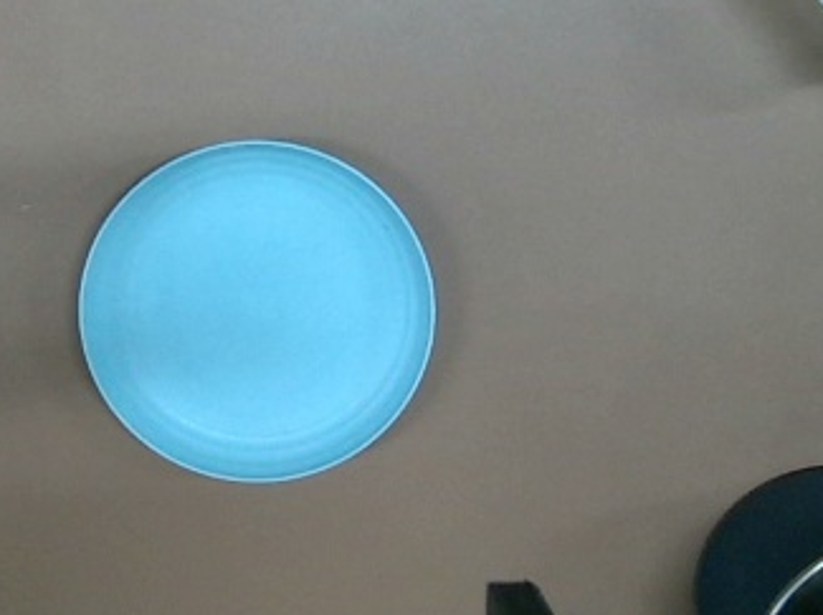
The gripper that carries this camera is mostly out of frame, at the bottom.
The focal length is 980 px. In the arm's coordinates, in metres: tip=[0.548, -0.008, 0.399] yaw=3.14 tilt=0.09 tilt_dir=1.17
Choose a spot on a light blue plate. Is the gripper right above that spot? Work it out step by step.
Light blue plate: pixel (257, 289)
Where the gripper would land: (266, 206)
Error right in the picture ≈ -0.006 m
Error up in the picture ≈ -0.048 m
Picture right, in the arm's axes = (cos(yaw), sin(yaw)) = (cos(3.14), sin(3.14)) = (-1.000, 0.002)
Picture up, in the arm's axes = (-sin(yaw), cos(yaw)) = (-0.002, -1.000)
Move = error right * picture right + error up * picture up = -0.006 * (-1.000, 0.002) + (-0.048) * (-0.002, -1.000) = (0.006, 0.048) m
Goal = tip + move = (0.548, -0.008) + (0.006, 0.048) = (0.554, 0.040) m
Distance to move = sqrt(0.006^2 + 0.048^2) = 0.048 m
Lined up (within 0.02 m)? 0.048 >= 0.02, so no
